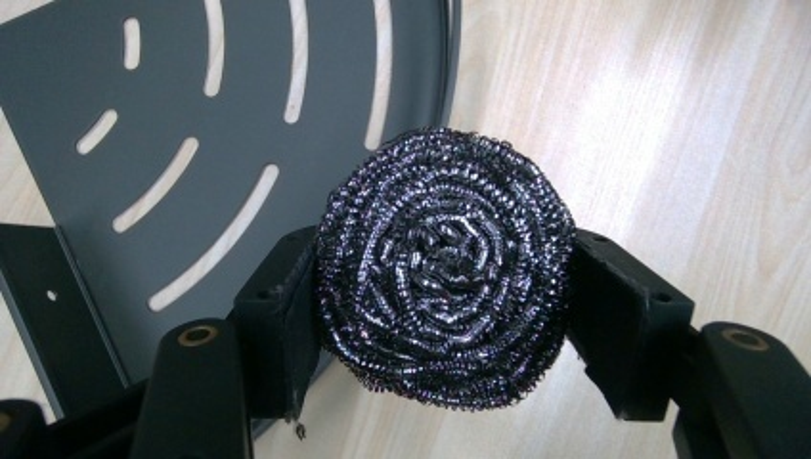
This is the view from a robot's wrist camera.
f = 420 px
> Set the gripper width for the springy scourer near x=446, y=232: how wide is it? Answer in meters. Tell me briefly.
Just about 0.053 m.
